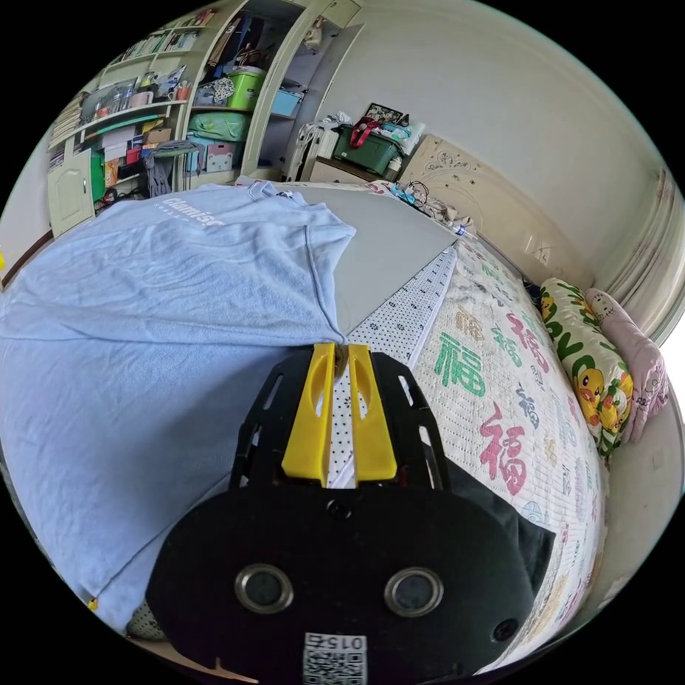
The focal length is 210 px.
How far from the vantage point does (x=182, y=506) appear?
0.107 m

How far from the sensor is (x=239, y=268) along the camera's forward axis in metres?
0.292

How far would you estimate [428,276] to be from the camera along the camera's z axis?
561 millimetres

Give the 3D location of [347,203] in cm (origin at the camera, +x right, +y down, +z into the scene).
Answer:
(2.3, -59.9, 78.6)

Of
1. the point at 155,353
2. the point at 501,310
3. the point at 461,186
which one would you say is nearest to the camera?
the point at 155,353

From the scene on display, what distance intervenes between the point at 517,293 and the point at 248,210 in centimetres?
160.0

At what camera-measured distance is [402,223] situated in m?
0.888

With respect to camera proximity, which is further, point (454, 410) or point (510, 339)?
point (510, 339)

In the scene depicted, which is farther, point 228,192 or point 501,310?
point 501,310

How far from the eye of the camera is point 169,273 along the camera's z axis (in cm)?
23.7

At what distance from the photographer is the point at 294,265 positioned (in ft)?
1.118

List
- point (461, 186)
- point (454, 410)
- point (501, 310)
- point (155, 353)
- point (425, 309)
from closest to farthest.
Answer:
1. point (155, 353)
2. point (454, 410)
3. point (425, 309)
4. point (501, 310)
5. point (461, 186)

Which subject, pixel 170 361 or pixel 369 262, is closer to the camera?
pixel 170 361

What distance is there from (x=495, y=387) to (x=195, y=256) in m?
0.626

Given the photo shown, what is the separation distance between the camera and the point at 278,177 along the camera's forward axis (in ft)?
8.800

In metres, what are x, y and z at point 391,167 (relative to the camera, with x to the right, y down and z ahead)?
(0.561, -1.977, 1.845)

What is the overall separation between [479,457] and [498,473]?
2.15 inches

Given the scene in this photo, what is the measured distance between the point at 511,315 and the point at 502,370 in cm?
46.1

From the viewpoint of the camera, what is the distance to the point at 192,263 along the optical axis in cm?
26.4

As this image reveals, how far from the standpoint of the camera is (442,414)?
0.938 feet

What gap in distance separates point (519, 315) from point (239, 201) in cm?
123.5

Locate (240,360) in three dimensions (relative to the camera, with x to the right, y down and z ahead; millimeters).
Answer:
(-111, 19, 209)

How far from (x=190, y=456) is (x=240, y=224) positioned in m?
0.435
